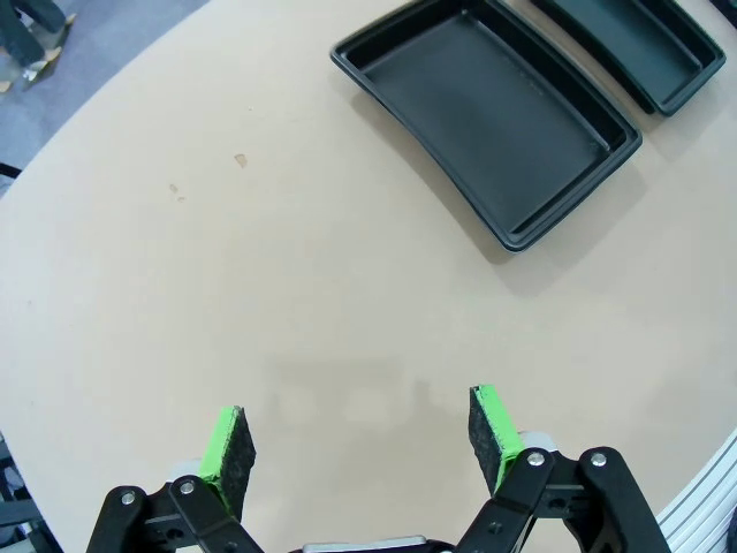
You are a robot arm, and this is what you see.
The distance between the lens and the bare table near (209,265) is 0.28 meters.
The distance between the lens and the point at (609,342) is 0.25 meters.
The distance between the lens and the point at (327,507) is 0.25 meters.
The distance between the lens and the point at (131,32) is 1.23 meters.
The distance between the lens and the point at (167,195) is 0.29 meters.
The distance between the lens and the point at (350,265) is 0.27 meters.
